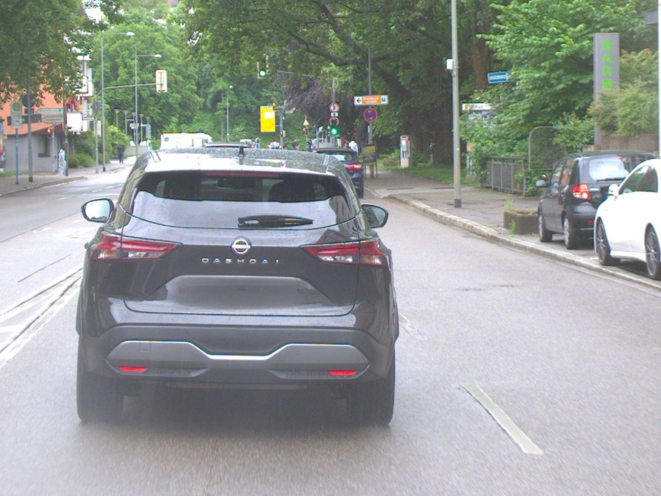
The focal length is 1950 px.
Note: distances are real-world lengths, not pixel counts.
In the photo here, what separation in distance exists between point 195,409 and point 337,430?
0.76 metres

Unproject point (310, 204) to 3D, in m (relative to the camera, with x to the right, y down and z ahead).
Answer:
(-0.10, -0.23, 10.27)

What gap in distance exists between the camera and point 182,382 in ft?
33.1

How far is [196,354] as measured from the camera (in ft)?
33.3

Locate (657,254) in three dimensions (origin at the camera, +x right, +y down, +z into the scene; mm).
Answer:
(3885, 80, 23294)

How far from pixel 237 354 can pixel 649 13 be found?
39443 millimetres

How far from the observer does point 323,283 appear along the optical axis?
10.1 meters

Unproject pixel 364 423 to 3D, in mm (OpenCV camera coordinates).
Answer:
(183, 930, 10432)

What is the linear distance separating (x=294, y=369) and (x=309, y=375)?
0.30 ft

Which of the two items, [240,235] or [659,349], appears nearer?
[240,235]

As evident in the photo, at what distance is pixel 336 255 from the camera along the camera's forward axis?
10.4 m

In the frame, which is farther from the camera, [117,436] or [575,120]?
[575,120]

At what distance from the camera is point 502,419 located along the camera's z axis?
12569 millimetres

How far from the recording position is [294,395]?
33.5 ft

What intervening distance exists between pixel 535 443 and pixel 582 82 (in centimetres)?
3896

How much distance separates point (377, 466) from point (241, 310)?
45.2 inches

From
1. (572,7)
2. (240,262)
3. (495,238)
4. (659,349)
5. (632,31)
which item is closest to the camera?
(240,262)

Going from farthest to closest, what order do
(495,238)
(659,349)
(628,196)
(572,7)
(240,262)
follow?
1. (572,7)
2. (495,238)
3. (628,196)
4. (659,349)
5. (240,262)

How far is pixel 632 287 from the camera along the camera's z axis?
2249cm

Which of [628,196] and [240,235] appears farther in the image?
[628,196]

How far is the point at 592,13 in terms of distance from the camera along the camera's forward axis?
162 feet

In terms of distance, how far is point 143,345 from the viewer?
10126 mm

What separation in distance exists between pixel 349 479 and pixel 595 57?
132 ft
